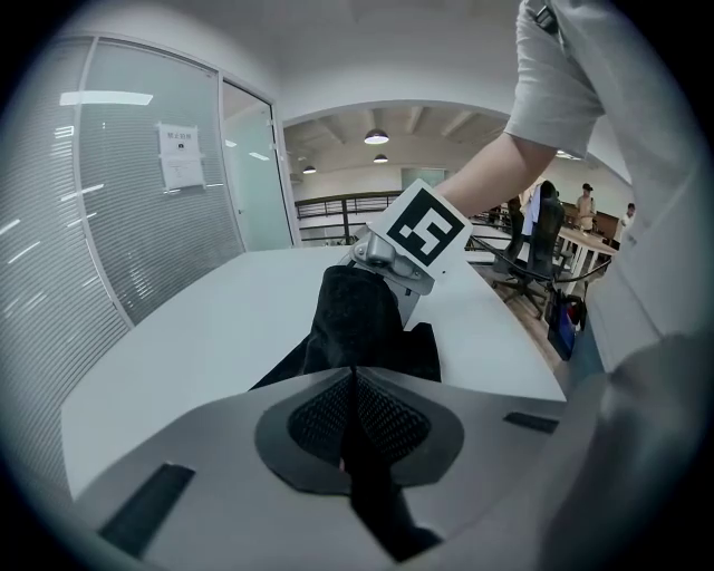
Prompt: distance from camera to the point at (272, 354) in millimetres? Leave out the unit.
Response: 232

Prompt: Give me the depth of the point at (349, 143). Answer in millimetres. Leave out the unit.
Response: 3580

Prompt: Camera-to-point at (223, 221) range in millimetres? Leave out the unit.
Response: 1060

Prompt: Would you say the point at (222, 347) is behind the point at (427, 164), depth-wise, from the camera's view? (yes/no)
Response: no

